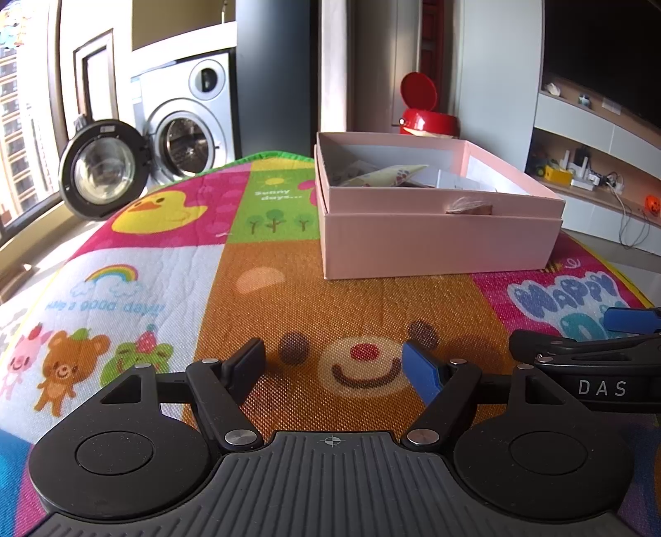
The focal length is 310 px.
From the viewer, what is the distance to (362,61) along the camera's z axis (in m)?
1.117

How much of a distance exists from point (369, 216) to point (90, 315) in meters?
0.211

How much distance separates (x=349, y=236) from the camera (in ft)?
0.654

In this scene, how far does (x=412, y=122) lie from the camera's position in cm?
108.1

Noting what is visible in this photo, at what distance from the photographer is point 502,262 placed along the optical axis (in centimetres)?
22.4

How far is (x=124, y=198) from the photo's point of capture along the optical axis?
126.4 centimetres

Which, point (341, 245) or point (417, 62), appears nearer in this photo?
point (341, 245)

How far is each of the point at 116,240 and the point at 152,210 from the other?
0.226ft

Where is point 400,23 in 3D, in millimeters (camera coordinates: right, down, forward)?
(300, -1077, 995)

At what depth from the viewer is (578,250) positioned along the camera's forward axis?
264 mm

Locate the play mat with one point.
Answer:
[339,298]

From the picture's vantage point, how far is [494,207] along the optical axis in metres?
0.196

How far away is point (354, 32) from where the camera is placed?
1024 millimetres

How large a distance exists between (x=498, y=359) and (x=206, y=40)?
1460 mm

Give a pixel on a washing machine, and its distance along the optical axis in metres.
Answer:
(186, 136), 1.326 metres

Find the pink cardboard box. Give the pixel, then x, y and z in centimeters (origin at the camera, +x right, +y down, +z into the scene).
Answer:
[438,244], at (7.5, -1.9, 20.8)

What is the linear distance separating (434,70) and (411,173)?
5.154ft

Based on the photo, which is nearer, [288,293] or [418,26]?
[288,293]

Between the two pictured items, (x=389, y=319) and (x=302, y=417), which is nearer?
(x=302, y=417)

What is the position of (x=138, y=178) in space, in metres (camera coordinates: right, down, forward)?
(-0.968, -0.472, 1.287)
